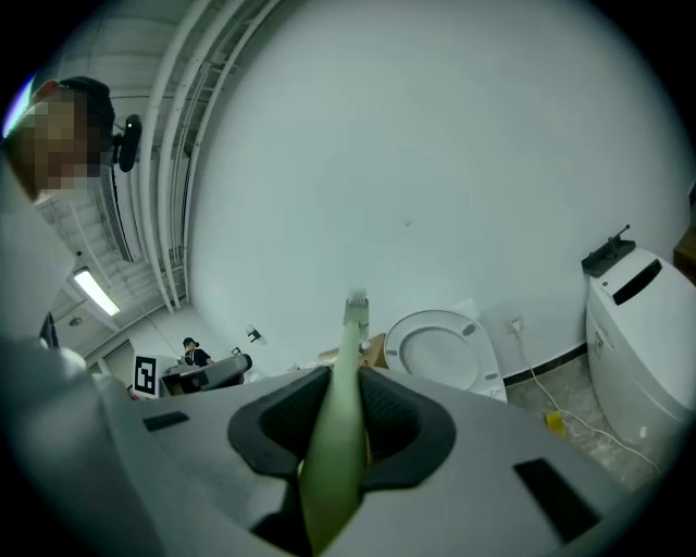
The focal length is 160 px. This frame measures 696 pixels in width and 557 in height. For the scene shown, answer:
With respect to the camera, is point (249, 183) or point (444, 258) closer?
point (444, 258)

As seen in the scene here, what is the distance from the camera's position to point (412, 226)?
0.570m

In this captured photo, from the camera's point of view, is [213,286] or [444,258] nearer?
[444,258]

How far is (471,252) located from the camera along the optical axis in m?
0.509

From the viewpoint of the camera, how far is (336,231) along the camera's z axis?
0.716 m

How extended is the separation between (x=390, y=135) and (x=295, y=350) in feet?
5.050

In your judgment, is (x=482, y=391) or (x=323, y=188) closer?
(x=482, y=391)

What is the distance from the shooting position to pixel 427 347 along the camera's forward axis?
0.488 m

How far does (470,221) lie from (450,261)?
0.534ft

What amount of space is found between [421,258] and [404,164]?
1.162ft

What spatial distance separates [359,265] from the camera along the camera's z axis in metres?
0.738

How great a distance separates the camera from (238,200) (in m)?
0.899

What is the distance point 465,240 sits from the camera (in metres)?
0.503

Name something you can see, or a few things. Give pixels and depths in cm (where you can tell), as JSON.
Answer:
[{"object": "lid", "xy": [442, 348], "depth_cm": 46.2}, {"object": "brush handle", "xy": [336, 431]}]

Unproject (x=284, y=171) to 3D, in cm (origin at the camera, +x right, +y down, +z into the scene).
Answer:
(-30.9, -55.9, 69.0)

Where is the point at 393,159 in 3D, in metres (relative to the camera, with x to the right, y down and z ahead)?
(0.167, -0.449, 0.495)

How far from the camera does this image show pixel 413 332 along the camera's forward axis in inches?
19.21

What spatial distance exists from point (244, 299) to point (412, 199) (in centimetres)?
151.8
